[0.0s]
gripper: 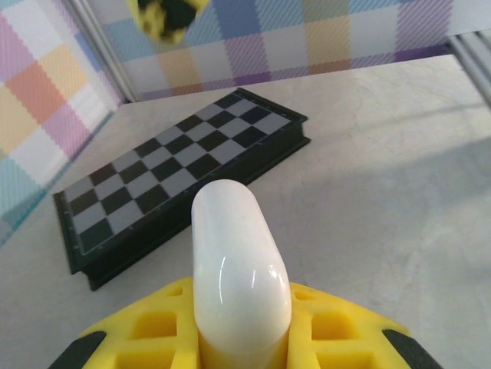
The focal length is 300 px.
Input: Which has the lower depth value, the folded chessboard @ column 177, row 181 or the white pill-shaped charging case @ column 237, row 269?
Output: white pill-shaped charging case
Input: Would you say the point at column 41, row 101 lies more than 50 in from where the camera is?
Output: No.
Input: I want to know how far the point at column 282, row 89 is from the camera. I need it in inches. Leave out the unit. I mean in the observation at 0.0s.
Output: 23.3
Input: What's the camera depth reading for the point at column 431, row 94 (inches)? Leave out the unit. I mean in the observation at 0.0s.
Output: 18.0
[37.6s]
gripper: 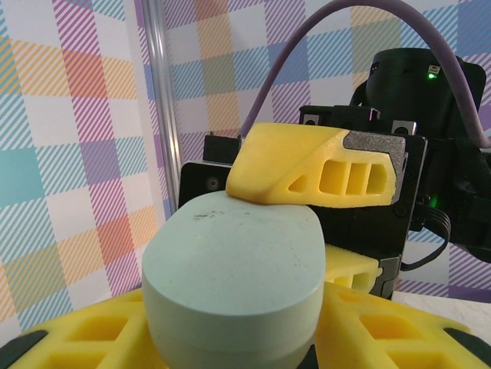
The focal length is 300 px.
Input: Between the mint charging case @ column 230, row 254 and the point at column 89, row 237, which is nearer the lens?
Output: mint charging case @ column 230, row 254
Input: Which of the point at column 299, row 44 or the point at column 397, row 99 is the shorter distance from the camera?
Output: point at column 397, row 99
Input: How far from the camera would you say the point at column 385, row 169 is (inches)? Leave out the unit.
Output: 4.2
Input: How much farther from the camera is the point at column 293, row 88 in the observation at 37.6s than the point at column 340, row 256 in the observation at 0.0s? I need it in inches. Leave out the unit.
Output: 14.1
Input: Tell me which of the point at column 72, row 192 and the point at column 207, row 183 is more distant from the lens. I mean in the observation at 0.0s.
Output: point at column 72, row 192
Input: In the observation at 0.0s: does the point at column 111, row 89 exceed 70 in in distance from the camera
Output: No.
